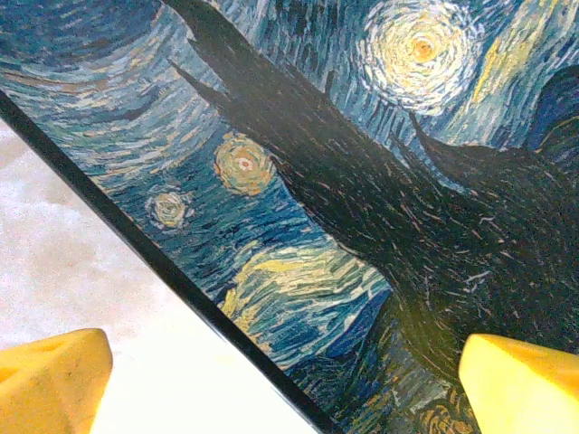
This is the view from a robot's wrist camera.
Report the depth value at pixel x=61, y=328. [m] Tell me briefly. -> It's about 0.168 m away.
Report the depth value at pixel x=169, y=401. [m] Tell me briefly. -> It's about 0.172 m away.
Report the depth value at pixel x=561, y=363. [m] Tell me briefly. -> It's about 0.073 m away.
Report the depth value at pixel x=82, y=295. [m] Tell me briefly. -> It's about 0.168 m away.
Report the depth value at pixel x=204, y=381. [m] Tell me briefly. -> It's about 0.173 m away.
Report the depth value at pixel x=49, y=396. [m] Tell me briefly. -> It's about 0.071 m away.
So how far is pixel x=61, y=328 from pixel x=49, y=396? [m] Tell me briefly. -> Around 0.115 m, point to point.
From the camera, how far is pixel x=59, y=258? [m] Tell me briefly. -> Around 0.167 m.
